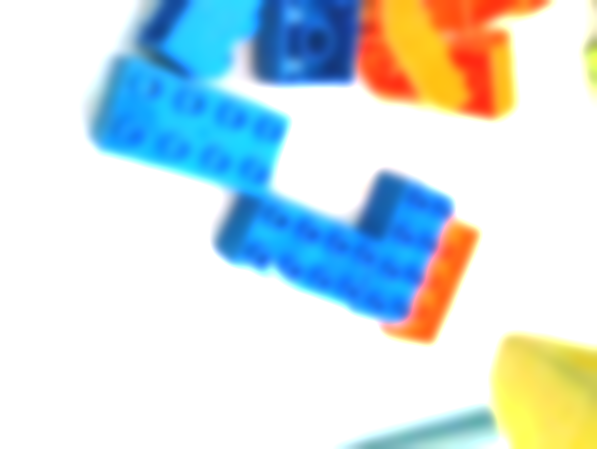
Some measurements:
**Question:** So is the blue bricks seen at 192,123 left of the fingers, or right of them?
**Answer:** Left.

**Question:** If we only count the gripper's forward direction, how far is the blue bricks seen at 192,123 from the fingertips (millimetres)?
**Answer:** Looks like 96mm.

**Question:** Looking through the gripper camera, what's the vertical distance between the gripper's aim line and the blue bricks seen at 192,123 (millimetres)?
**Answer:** Roughly 4mm up.

